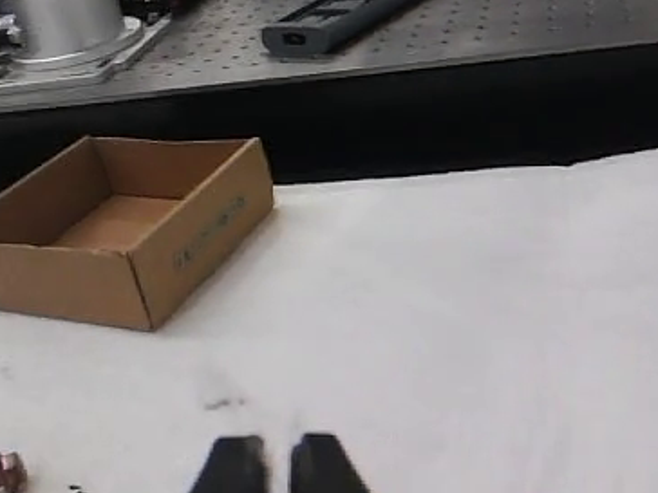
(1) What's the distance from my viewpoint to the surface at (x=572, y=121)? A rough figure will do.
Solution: 0.61 metres
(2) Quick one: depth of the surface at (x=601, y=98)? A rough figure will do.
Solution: 0.60 metres
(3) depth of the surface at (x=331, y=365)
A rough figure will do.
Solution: 0.44 metres
